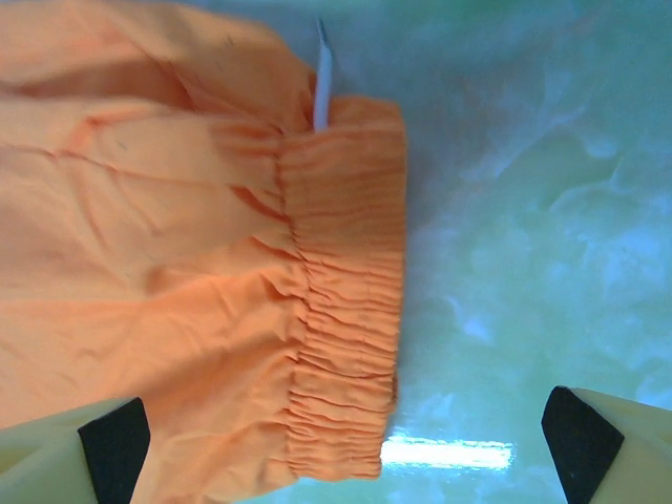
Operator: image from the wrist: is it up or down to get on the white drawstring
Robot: up
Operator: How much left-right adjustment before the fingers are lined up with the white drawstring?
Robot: 0.010 meters left
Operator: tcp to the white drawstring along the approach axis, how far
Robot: about 0.142 meters
